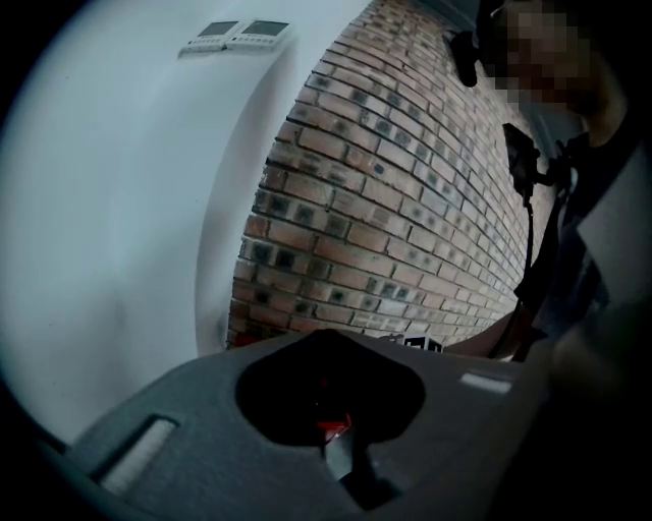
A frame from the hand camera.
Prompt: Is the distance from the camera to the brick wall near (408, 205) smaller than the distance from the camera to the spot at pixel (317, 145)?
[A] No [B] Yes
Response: A

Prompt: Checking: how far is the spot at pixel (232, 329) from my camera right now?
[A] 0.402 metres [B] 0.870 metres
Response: A

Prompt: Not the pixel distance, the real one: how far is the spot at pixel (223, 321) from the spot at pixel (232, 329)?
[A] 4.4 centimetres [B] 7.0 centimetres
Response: B

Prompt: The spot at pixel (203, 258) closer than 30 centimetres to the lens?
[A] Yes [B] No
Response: A

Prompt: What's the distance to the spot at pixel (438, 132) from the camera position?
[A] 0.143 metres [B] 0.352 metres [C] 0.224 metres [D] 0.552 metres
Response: B

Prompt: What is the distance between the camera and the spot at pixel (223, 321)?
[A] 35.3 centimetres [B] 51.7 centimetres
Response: A

